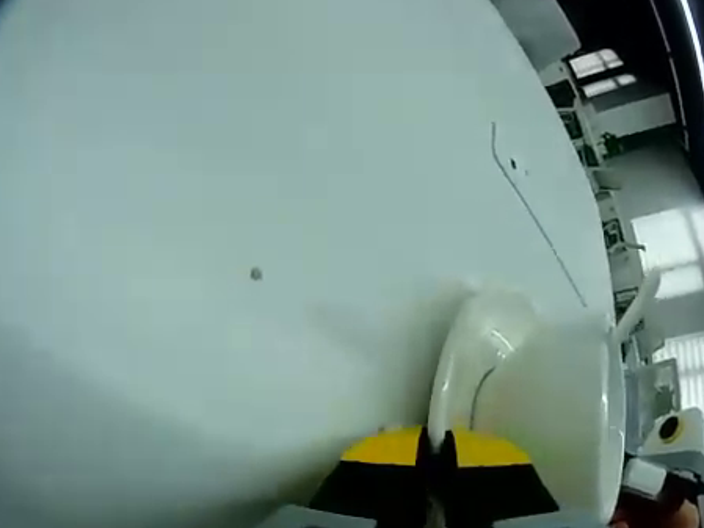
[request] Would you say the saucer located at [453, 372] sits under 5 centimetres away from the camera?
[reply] no
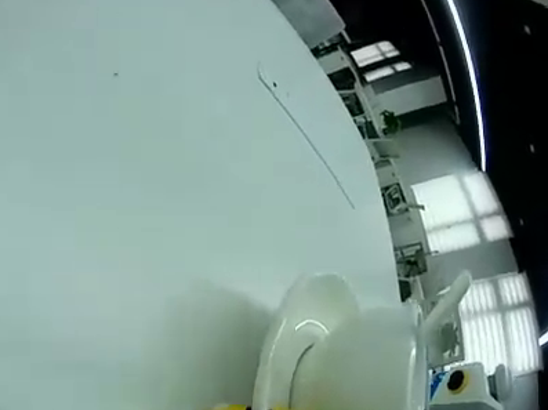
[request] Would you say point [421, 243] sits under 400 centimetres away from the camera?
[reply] no
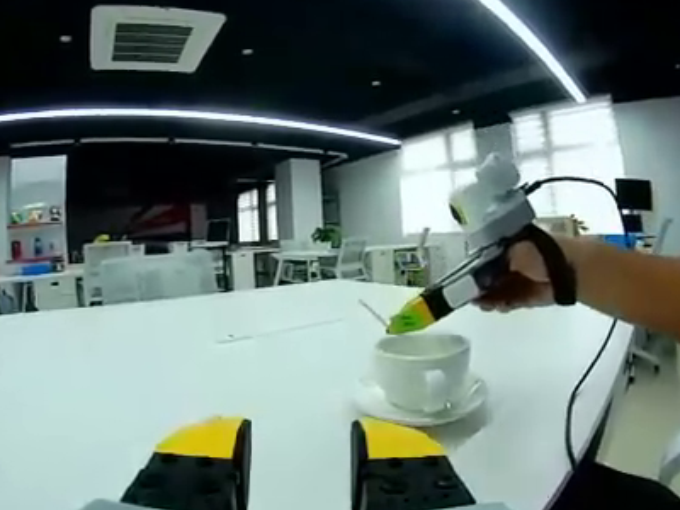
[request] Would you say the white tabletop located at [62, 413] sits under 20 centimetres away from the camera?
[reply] no
